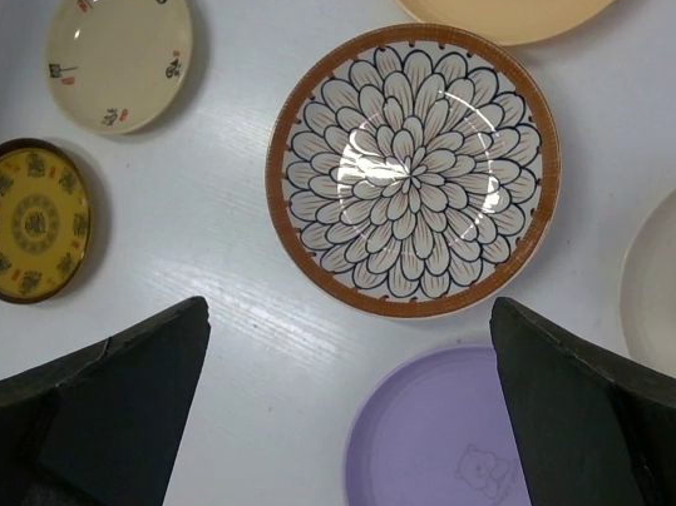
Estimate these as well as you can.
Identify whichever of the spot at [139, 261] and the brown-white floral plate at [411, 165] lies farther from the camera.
The spot at [139, 261].

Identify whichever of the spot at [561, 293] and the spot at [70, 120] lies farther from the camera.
The spot at [70, 120].

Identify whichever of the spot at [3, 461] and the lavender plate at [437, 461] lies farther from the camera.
The lavender plate at [437, 461].

